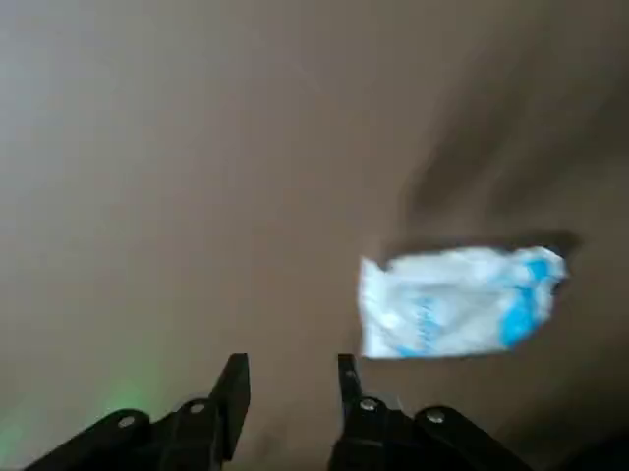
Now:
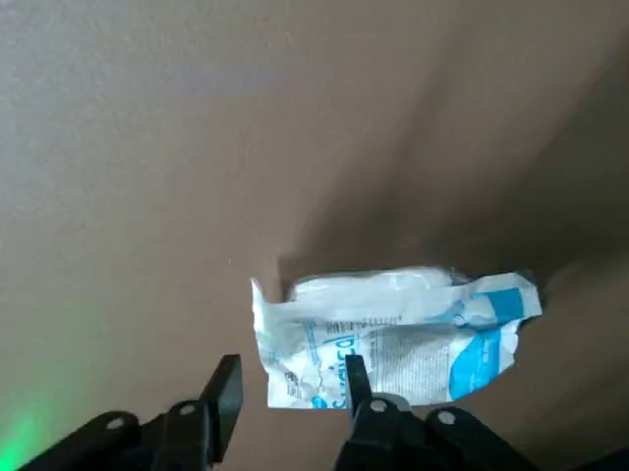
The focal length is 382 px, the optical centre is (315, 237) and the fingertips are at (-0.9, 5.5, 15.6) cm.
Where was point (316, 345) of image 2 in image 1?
[405, 306]
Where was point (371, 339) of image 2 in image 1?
[444, 295]
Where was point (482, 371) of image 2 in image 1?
[524, 324]
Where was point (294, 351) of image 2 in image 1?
[387, 308]
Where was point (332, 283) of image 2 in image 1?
[418, 259]
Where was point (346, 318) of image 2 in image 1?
[427, 285]
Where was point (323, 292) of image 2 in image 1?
[411, 267]
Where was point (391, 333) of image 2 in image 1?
[458, 293]
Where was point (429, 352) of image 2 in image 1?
[485, 308]
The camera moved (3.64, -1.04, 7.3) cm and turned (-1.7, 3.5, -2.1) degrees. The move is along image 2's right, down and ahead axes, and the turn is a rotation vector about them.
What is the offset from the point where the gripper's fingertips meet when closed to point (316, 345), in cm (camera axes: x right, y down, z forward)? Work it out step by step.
Same point in image 1: (405, 306)
Lens distortion: small
Corrected for the turn = (405, 306) rotated by (1.7, -3.5, 2.1) degrees = (378, 296)
Shift in x = 378 - 316 = 62 px
Pixels from centre = 378 - 315 = 63 px
Depth = (focal length * move right - pixels from centre * move ahead) / shift = (382 * 3.64 - 63 * 7.3) / 62 = (1390.48 - 459.9) / 62 = 930.58 / 62 = 15.0 cm
Right of the camera = (x - centre x) * depth / focal length = (316 - 315) * 15.0 / 382 = 0.0 cm
Down from the camera = (y - centre y) * depth / focal length = (345 - 237) * 15.0 / 382 = 4.2 cm
Offset = (right, down, depth) - fingertips = (0.0, 4.2, 15.0) - (-0.9, 5.5, 15.6) = (0.9, -1.3, -0.6) cm
Between the fingers? maybe
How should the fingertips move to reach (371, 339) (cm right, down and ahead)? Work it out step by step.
Same point in image 1: (444, 295)
Lens distortion: small
Corrected for the turn = (444, 295) rotated by (1.7, -3.5, 2.1) degrees = (416, 287)
Shift in y = 287 - 339 = -52 px
Pixels from centre = 287 - 237 = 50 px
Depth = (focal length * move down - pixels from centre * move ahead) / shift = (382 * (-1.04) - 50 * 7.3) / (-52) = (-397.28 - 365) / (-52) = -762.28 / (-52) = 14.7 cm
Right of the camera = (x - centre x) * depth / focal length = (371 - 315) * 14.7 / 382 = 2.2 cm
Down from the camera = (y - centre y) * depth / focal length = (339 - 237) * 14.7 / 382 = 3.9 cm
Offset = (right, down, depth) - fingertips = (2.2, 3.9, 14.7) - (-0.9, 5.5, 15.6) = (3.1, -1.6, -0.9) cm
Between the fingers? maybe
